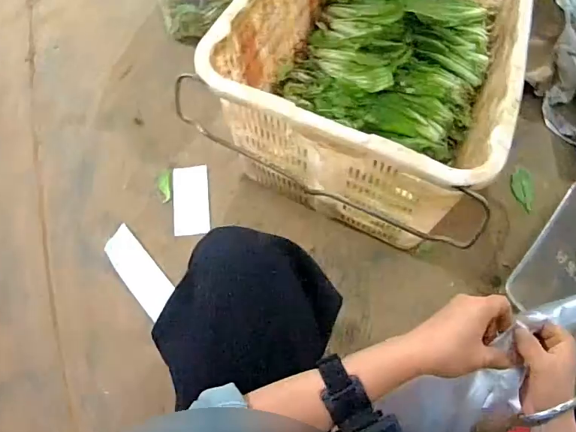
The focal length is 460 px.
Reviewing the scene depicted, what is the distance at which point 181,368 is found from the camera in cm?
44.6

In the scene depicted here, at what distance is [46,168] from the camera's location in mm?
974

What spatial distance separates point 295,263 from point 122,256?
20.50 inches

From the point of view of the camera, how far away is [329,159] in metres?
0.69

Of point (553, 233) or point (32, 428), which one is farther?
point (553, 233)

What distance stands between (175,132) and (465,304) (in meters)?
0.80

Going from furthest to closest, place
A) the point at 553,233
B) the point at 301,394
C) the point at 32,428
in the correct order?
the point at 553,233
the point at 32,428
the point at 301,394

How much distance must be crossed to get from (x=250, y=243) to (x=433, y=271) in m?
0.54

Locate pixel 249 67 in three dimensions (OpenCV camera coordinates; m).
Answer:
(-0.065, -0.274, 0.824)

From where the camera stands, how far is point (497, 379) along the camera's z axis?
40.5 cm

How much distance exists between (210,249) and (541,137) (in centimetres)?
94.5

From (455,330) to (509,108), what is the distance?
378 mm

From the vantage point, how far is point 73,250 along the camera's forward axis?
0.89 metres

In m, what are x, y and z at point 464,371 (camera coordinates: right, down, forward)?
(0.163, 0.139, 0.380)

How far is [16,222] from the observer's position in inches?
36.03

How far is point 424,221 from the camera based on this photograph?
73.3 cm

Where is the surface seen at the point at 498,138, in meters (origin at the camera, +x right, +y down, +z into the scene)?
(0.296, -0.101, 0.586)

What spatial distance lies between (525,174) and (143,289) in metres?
0.87

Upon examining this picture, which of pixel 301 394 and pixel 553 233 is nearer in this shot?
pixel 301 394

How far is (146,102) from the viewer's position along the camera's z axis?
41.73 inches

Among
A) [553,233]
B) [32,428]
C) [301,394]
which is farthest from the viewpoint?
[553,233]

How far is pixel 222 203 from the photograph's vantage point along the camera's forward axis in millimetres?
950
